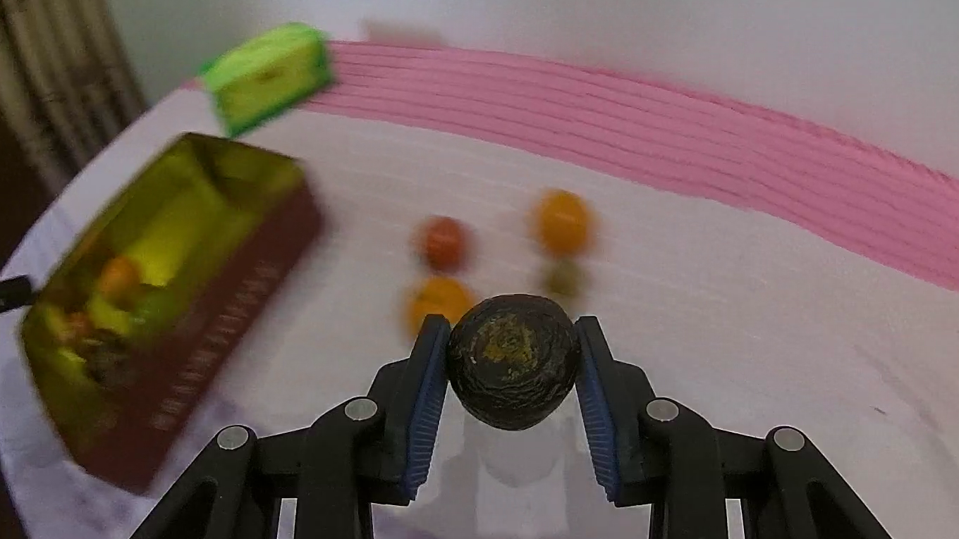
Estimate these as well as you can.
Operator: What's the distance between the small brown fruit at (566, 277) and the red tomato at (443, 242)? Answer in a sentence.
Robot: The straight-line distance between the small brown fruit at (566, 277) and the red tomato is 68 millimetres.
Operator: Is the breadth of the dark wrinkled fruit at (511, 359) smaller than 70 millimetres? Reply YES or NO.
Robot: YES
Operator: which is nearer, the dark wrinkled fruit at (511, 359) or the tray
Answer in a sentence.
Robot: Of the dark wrinkled fruit at (511, 359) and the tray, nearest the camera position is the dark wrinkled fruit.
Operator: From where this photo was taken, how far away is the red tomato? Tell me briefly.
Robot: The camera depth at the red tomato is 231 millimetres.
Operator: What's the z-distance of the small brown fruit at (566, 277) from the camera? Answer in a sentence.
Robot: From where the picture was taken, the small brown fruit at (566, 277) is about 216 millimetres away.
